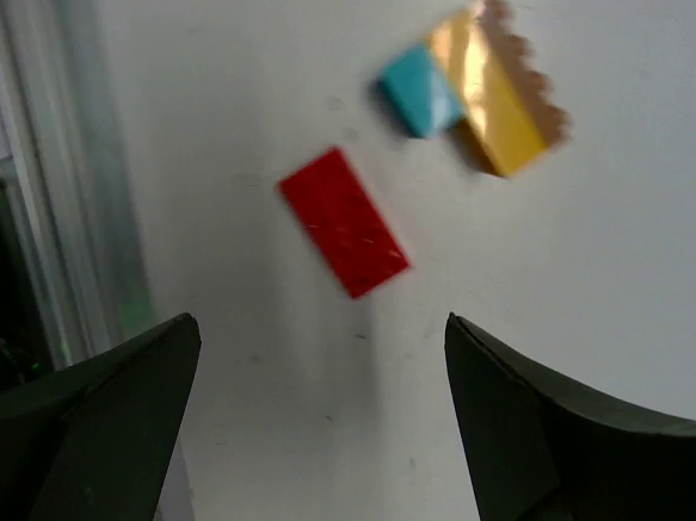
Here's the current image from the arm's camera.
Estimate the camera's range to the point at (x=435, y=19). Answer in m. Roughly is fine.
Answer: 0.21
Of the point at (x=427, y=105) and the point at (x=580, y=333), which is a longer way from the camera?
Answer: point at (x=580, y=333)
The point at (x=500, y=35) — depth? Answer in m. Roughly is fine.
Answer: 0.18
